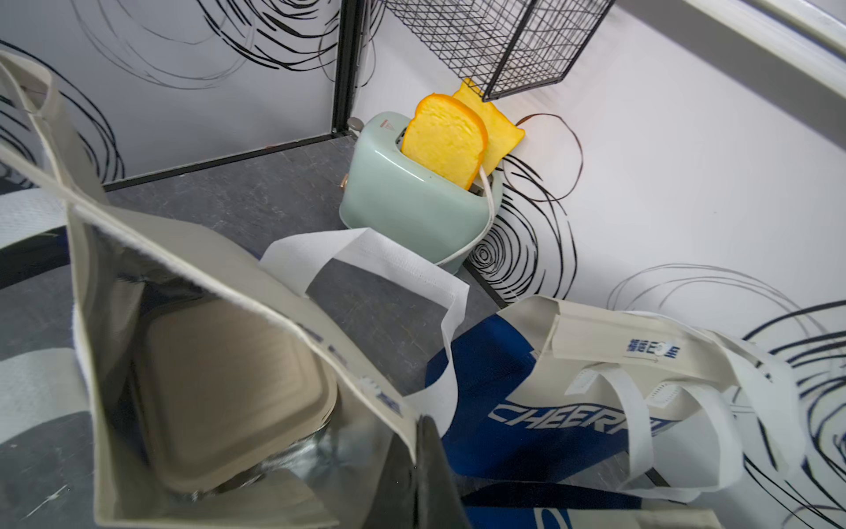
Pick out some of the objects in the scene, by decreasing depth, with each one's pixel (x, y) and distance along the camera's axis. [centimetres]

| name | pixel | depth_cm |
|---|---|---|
| mint green toaster | [386, 191] | 41.6 |
| yellow bread slice | [503, 136] | 41.5 |
| yellow bread slice | [444, 136] | 37.4 |
| blue beige shopping bag | [549, 390] | 22.5 |

